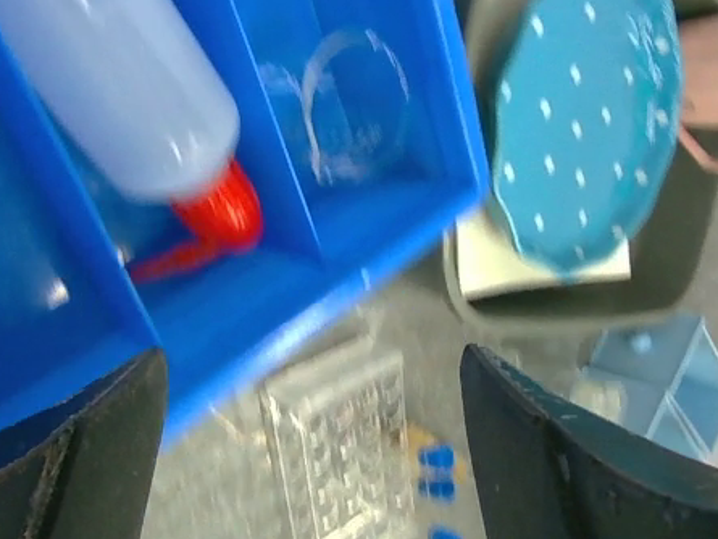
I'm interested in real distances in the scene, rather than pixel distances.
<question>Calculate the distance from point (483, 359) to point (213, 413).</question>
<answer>23.2 cm</answer>
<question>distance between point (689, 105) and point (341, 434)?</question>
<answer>36.6 cm</answer>
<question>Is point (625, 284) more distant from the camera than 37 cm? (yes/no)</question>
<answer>yes</answer>
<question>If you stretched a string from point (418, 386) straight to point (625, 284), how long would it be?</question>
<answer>23.1 cm</answer>
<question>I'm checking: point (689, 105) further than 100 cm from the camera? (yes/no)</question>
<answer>no</answer>
